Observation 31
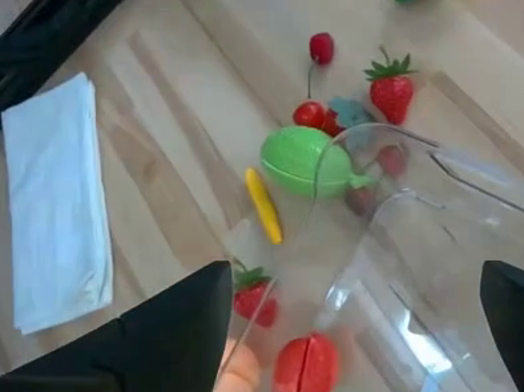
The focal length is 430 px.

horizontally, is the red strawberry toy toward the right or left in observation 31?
Right.

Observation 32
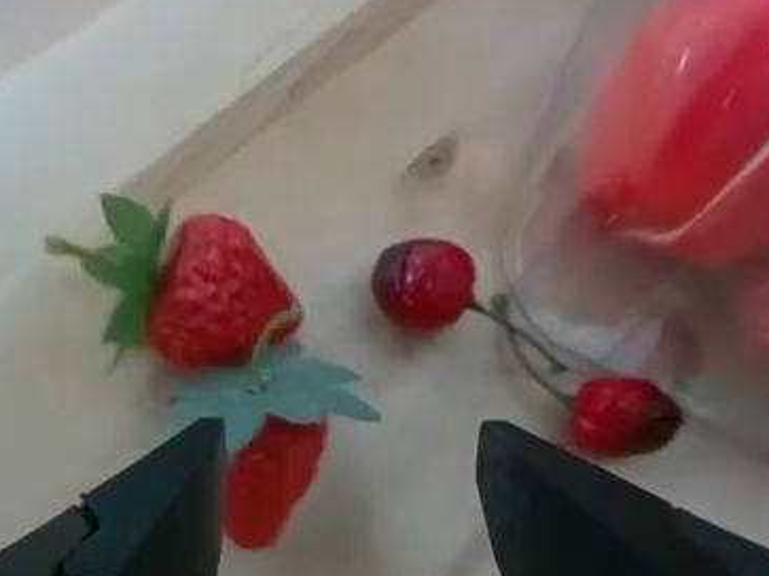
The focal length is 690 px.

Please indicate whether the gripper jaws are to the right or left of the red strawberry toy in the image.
Right.

